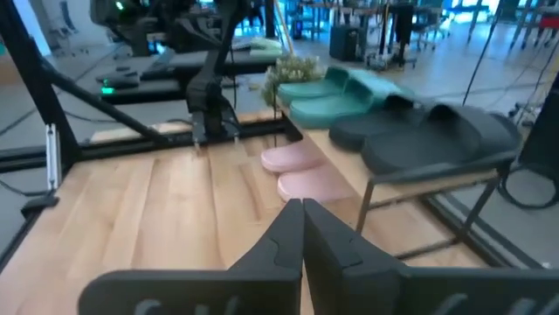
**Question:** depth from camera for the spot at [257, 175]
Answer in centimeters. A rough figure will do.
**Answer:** 64

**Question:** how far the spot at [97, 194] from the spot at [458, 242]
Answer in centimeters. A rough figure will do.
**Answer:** 69

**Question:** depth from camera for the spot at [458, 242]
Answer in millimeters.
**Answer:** 450

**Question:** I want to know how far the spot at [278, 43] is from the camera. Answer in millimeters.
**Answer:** 1070

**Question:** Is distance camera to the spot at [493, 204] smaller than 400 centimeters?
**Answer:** yes

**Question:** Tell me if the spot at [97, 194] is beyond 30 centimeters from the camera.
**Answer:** yes

